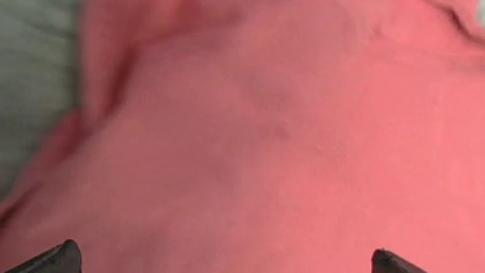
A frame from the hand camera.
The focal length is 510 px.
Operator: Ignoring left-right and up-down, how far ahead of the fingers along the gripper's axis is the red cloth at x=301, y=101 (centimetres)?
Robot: 10.2 centimetres ahead.
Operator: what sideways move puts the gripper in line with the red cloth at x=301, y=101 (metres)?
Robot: Roughly 0.031 metres right for the red cloth at x=301, y=101.
